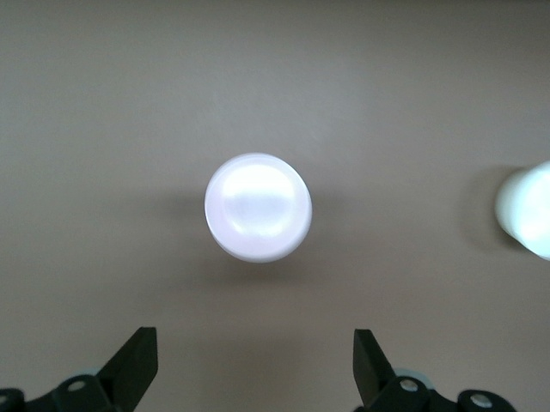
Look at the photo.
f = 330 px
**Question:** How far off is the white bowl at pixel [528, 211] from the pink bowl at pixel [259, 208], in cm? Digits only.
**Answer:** 32.7

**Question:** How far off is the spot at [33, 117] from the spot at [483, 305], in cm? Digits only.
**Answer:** 62.1

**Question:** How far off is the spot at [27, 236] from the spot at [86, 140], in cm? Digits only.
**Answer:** 14.2

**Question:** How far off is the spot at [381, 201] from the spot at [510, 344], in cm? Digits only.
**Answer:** 28.6

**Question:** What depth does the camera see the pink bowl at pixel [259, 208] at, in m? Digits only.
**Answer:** 0.414

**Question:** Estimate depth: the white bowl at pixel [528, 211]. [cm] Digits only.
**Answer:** 40.1

